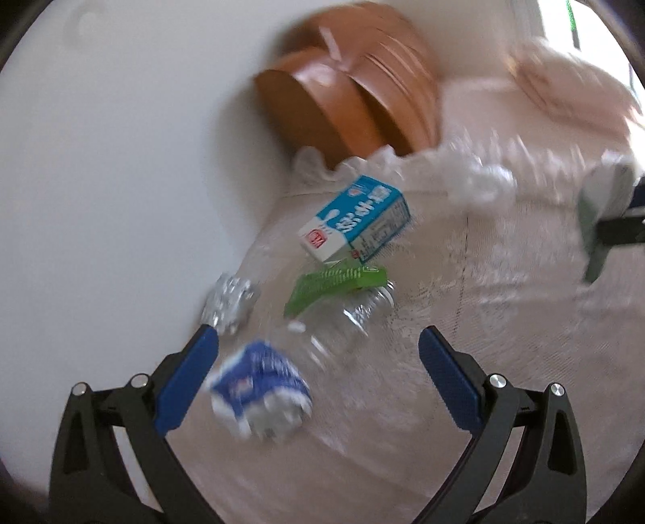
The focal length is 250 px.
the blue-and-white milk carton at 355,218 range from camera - 24 centimetres
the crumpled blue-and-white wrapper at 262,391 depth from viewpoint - 16 centimetres
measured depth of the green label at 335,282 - 21 centimetres
